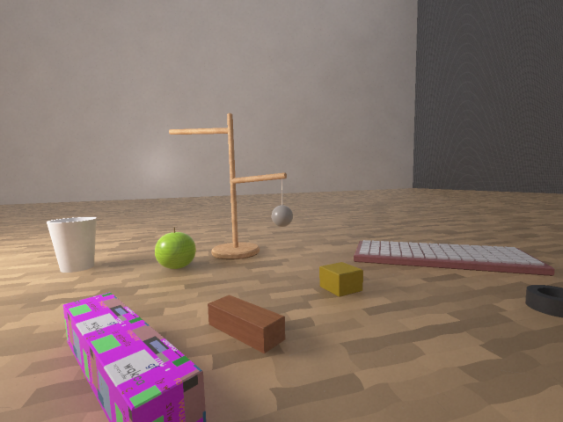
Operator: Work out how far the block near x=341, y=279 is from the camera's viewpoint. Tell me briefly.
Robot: That's 38.6 centimeters.
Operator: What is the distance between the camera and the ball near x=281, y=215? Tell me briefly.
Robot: 55.0 centimeters from the camera.
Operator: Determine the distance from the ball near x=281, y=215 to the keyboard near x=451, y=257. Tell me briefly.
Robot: 30.8 centimeters or so.
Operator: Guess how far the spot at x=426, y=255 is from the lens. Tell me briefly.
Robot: The spot at x=426, y=255 sits about 51.7 centimeters away.
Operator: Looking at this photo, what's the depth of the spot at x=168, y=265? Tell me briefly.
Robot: Looks like 50.9 centimeters.
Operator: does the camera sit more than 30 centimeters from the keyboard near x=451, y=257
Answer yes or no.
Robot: Yes.
